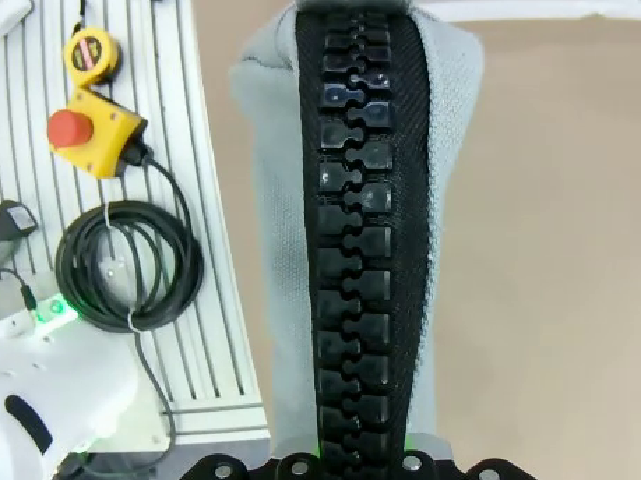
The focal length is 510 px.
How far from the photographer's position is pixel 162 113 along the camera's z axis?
0.53 meters

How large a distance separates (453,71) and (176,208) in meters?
0.48

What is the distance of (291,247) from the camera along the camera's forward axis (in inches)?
4.79

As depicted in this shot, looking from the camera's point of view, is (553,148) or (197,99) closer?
(553,148)

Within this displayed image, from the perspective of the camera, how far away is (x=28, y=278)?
0.56 meters

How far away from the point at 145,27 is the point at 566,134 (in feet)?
1.46

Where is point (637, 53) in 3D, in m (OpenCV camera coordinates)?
(0.264, -0.163, 0.352)

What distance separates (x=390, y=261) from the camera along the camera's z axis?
86 mm

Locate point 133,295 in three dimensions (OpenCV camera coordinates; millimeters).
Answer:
(-212, 60, 548)

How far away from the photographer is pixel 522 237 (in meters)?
0.39

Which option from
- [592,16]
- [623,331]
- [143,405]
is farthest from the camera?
[143,405]

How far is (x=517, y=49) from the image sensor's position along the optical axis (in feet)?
1.19

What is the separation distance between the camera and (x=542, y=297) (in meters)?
0.39

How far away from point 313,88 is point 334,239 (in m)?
0.03

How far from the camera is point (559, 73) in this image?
1.189 ft

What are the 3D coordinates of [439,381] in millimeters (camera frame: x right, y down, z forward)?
(100, 120, 411)

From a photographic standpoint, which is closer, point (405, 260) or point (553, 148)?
point (405, 260)

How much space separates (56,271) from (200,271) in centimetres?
17.1

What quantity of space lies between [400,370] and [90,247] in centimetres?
52.1

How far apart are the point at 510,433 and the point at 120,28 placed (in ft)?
1.93

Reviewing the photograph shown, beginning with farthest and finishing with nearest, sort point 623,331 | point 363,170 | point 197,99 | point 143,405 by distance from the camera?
1. point 143,405
2. point 197,99
3. point 623,331
4. point 363,170

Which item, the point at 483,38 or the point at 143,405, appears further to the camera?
the point at 143,405

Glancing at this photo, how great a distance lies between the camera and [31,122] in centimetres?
53.7
